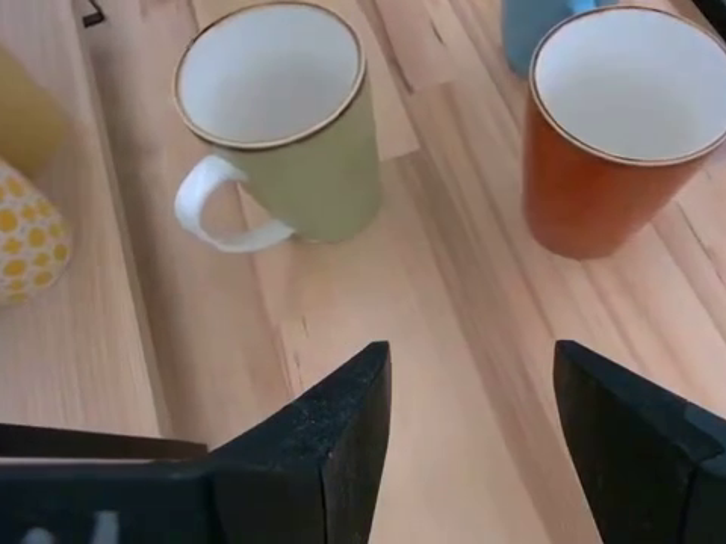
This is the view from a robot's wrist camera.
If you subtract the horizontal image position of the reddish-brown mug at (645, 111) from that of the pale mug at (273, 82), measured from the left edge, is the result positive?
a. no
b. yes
a. no

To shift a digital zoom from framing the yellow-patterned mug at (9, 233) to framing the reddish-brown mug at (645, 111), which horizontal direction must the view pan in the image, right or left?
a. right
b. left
a. right

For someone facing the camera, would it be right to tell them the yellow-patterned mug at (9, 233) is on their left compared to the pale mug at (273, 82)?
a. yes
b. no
b. no

